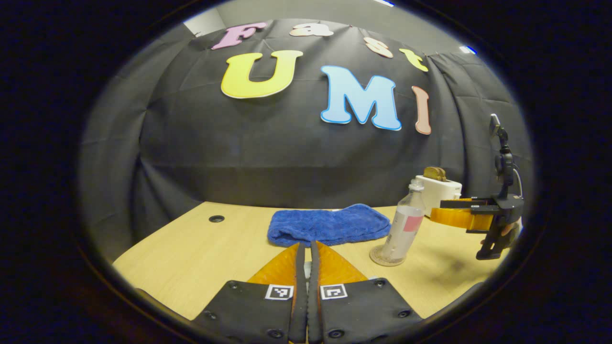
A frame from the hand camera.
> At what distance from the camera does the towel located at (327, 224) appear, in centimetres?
The towel located at (327, 224) sits about 40.7 cm away.
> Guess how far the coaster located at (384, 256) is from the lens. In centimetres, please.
Roughly 26.7 cm from the viewpoint.
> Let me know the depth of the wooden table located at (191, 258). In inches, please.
That's 8.7 in.
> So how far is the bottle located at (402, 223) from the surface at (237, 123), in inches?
roughly 24.1 in
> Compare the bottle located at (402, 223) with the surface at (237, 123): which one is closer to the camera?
The bottle located at (402, 223) is nearer the lens.
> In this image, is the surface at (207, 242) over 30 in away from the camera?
no
